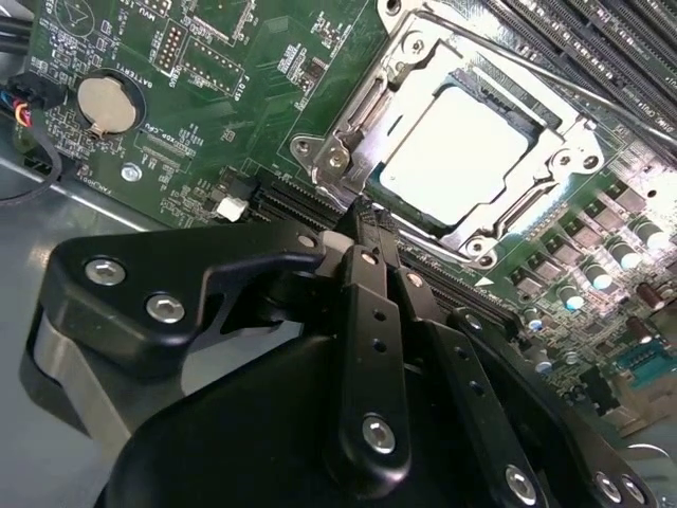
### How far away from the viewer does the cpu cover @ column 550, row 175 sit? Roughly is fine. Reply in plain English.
The cpu cover @ column 550, row 175 is at a depth of 16 centimeters.

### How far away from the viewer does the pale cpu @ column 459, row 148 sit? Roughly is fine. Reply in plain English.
The pale cpu @ column 459, row 148 is at a depth of 15 centimeters.

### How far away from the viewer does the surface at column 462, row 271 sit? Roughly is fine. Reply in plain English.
The surface at column 462, row 271 is at a depth of 19 centimeters.

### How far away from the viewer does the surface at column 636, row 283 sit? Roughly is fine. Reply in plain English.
The surface at column 636, row 283 is at a depth of 19 centimeters.

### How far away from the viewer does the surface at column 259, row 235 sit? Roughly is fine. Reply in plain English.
The surface at column 259, row 235 is at a depth of 10 centimeters.

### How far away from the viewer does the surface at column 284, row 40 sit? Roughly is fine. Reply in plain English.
The surface at column 284, row 40 is at a depth of 14 centimeters.

